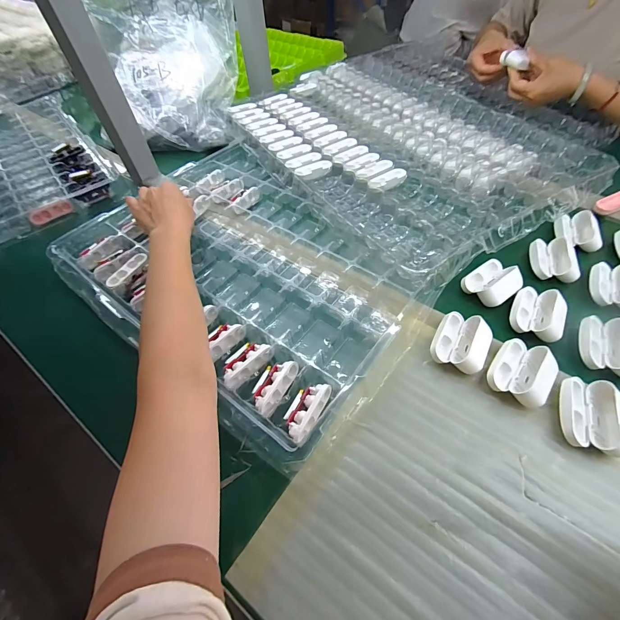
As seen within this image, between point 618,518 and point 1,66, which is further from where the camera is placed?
point 1,66

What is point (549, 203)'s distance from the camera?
41.7 cm

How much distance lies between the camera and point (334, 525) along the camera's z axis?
0.887 feet

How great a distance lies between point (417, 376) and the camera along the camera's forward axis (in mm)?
340

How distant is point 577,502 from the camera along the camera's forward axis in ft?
0.891

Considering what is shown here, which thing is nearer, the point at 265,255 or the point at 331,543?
the point at 331,543

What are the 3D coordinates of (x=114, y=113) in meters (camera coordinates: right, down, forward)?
(-0.303, -0.304, 0.500)

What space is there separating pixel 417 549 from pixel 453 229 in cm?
35.5

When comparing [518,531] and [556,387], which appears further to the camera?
[556,387]

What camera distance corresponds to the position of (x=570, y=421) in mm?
293

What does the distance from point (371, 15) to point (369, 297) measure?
2.086m

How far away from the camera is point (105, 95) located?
1.575ft

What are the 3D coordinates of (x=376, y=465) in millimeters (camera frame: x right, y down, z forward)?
(61, 142, 294)

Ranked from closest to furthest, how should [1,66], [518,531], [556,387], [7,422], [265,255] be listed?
1. [518,531]
2. [556,387]
3. [265,255]
4. [1,66]
5. [7,422]

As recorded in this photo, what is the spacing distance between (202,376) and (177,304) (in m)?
0.072

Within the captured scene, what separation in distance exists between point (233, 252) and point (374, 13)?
207.5 cm

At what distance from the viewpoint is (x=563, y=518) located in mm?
266

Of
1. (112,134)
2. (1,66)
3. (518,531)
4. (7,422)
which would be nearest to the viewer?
(518,531)

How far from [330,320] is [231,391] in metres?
0.146

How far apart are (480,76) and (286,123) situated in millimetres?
405

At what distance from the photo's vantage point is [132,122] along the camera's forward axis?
1.731ft

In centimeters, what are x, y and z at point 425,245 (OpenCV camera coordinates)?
(14.5, -8.0, 40.4)

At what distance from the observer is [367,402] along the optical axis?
324mm
